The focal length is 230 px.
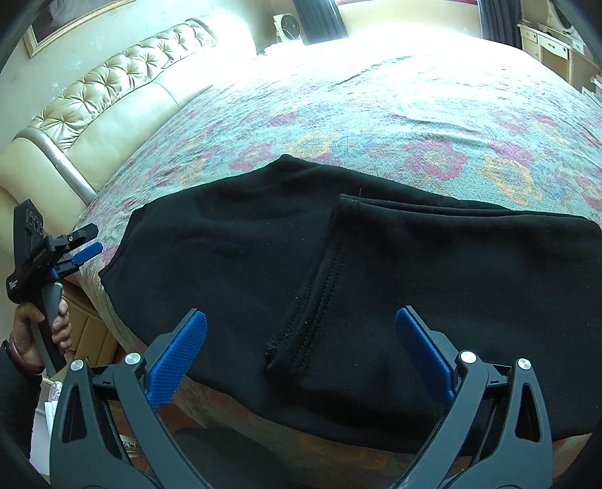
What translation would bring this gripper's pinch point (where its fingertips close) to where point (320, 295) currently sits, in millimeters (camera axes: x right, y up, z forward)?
(9, 6, 5)

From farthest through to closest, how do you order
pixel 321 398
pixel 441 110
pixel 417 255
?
1. pixel 441 110
2. pixel 417 255
3. pixel 321 398

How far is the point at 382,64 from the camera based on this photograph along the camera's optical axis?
1.477 ft

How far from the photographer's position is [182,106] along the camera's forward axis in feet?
3.103

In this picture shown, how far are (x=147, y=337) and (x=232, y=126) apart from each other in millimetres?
452

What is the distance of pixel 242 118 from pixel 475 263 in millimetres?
524

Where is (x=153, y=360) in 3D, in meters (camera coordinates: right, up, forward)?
(-0.055, -0.043, 0.064)

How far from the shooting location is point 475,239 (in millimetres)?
122

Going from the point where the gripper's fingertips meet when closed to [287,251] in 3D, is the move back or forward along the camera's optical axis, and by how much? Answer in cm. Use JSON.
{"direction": "forward", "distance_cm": 5.0}

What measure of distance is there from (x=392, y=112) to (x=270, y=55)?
154.3 centimetres

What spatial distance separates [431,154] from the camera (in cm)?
20.9

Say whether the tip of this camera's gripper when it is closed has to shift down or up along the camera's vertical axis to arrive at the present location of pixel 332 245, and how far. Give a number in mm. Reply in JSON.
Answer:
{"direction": "up", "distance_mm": 35}

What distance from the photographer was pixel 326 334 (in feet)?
0.407

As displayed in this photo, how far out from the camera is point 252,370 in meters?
0.129

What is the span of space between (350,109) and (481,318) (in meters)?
0.342

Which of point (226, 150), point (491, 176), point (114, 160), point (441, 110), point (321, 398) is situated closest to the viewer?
point (321, 398)

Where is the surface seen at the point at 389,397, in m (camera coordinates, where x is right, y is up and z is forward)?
(0.045, -0.080, 0.094)

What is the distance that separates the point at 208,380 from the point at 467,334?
167mm

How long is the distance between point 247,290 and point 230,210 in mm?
102

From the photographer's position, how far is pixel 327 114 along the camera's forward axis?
33.3 cm

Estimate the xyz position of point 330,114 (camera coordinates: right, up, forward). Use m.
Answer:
(0.046, 0.209, 0.331)

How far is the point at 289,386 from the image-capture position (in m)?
0.113

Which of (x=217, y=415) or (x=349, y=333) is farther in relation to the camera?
(x=217, y=415)

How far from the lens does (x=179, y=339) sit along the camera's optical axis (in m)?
0.081

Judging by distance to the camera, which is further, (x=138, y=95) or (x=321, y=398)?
(x=138, y=95)

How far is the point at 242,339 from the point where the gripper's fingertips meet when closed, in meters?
0.055
